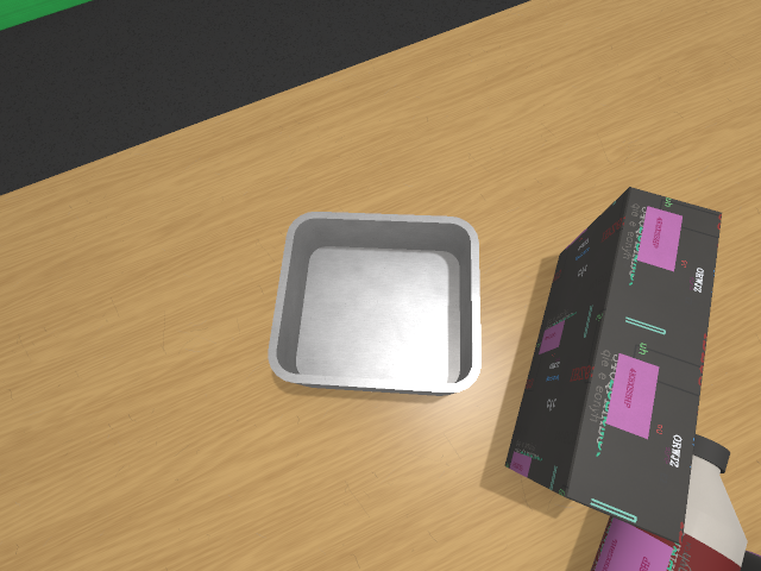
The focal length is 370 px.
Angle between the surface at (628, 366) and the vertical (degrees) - 90°
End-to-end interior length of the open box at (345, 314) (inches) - 5 in
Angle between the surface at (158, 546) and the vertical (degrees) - 90°
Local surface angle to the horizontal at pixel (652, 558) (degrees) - 42°
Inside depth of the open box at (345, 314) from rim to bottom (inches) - 2 in
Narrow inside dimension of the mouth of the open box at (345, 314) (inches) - 5 in
